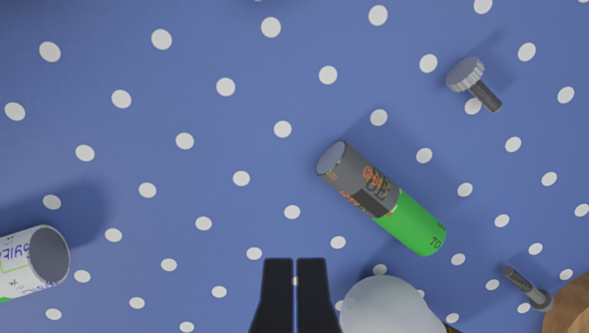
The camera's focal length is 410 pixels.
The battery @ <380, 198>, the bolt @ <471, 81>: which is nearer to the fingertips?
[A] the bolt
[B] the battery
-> [B]
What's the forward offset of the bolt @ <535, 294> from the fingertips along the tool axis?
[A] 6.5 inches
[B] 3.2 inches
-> [B]
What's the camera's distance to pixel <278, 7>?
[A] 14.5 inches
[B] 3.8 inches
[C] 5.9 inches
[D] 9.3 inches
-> [C]
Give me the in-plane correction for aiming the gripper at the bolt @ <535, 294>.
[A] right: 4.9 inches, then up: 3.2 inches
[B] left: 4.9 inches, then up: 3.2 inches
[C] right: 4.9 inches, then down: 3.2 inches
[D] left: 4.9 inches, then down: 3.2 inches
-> [C]
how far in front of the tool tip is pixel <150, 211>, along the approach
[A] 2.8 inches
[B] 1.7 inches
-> [A]
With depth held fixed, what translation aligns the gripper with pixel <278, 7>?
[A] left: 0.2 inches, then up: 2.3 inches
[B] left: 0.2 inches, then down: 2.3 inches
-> [A]
